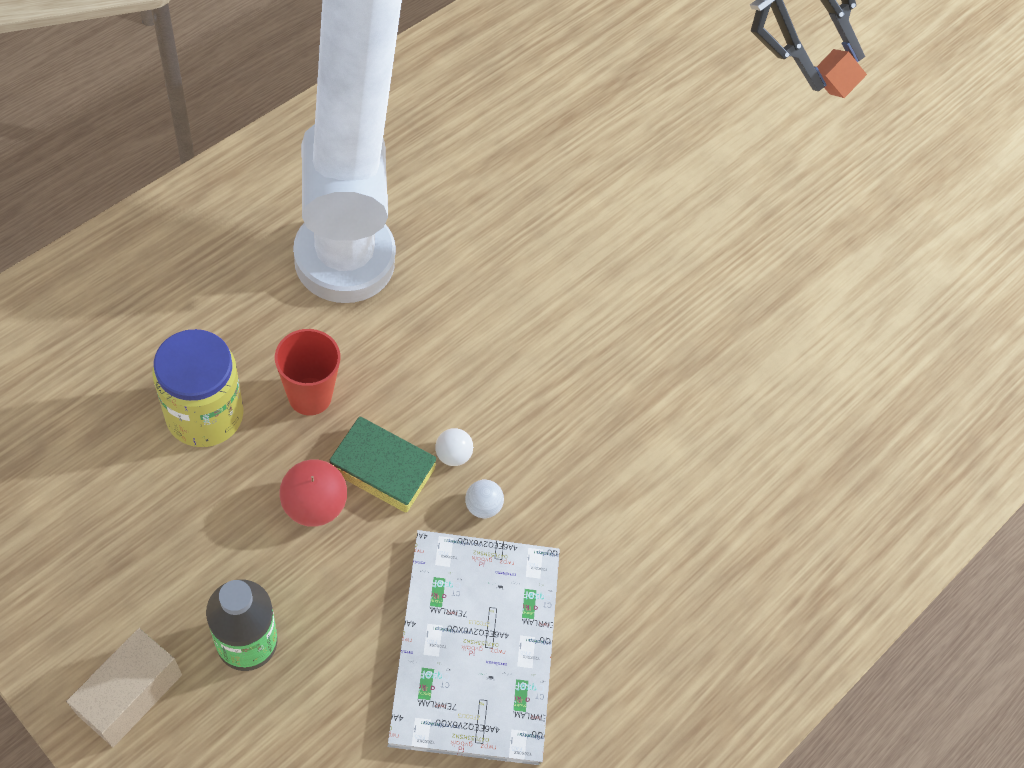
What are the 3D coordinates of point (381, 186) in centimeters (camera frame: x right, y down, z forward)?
(-14.2, -21.6, 135.9)

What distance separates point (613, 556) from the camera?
1393 millimetres

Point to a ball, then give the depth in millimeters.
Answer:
(454, 447), 1388 millimeters

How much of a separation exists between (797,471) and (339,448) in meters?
0.54

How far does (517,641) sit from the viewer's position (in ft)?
4.32

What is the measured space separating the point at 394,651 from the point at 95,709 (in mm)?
302

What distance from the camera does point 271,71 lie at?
248.7 cm

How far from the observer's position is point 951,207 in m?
1.68

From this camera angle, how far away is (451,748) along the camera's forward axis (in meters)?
1.26

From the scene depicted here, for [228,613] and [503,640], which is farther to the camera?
[503,640]

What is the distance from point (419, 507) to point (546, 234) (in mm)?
409

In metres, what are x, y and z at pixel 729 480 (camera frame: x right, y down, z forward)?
(0.254, 0.113, 1.454)

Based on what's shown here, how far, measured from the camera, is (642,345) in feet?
5.01

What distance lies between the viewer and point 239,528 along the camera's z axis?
1.36 m

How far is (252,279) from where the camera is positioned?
150.6 cm

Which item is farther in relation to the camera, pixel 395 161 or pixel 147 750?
pixel 395 161

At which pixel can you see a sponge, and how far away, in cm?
(383, 464), 138.1 cm

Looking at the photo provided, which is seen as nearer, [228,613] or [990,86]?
[228,613]

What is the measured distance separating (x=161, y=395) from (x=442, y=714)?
442 millimetres
